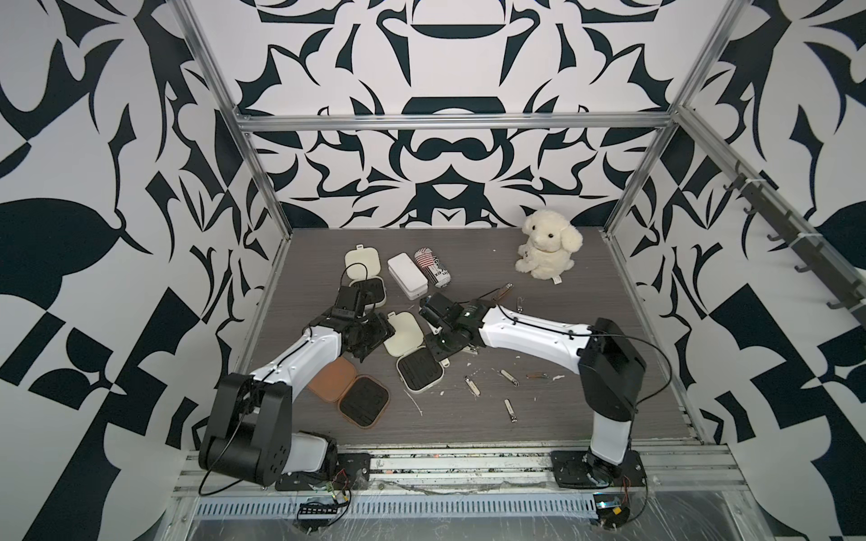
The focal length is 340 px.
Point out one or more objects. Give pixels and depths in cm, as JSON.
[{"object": "flag pattern can", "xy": [425, 258], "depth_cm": 110.3}]
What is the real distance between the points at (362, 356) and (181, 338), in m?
0.40
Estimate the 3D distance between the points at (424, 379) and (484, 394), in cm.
15.8
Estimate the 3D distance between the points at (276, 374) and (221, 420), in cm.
7.9
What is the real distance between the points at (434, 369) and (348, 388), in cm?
22.2
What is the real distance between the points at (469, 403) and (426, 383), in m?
0.12
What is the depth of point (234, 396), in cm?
43.9
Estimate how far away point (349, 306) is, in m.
0.71
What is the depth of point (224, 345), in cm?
93.7
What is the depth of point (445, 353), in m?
0.77
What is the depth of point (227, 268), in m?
0.94
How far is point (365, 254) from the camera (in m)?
1.12
